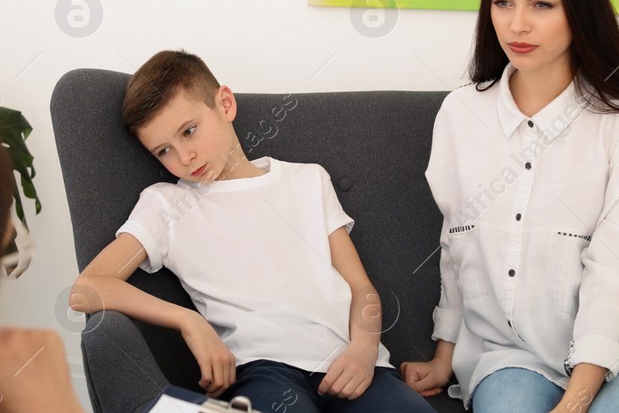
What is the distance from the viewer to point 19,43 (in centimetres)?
234

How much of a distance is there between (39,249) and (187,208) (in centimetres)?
104

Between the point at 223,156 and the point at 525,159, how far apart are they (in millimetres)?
554

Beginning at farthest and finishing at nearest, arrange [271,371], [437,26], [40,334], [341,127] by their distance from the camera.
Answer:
[437,26]
[341,127]
[271,371]
[40,334]

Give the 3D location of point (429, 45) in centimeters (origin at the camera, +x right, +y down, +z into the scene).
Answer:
(31, -42, 223)

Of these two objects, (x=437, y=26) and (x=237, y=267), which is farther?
(x=437, y=26)

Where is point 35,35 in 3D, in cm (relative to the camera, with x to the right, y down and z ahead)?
(-77, -48, 233)

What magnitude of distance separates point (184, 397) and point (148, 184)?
0.75m

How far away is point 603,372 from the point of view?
142 centimetres

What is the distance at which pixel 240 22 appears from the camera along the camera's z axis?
7.43 ft

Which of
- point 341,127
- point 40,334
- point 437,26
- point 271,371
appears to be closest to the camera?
point 40,334

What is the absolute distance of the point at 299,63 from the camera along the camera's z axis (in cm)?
226

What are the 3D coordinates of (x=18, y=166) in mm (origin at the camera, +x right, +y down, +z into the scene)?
(-708, -97, 2021)

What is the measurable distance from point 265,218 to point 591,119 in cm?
61

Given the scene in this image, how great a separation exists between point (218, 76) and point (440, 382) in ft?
3.47

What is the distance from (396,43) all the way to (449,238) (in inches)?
29.1

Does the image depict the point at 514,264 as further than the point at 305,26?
No

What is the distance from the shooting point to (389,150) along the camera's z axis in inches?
70.9

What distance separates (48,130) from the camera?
239 cm

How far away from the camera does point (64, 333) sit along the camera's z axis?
253cm

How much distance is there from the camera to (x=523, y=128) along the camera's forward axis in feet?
5.33

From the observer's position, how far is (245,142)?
174cm

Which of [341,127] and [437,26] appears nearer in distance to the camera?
[341,127]
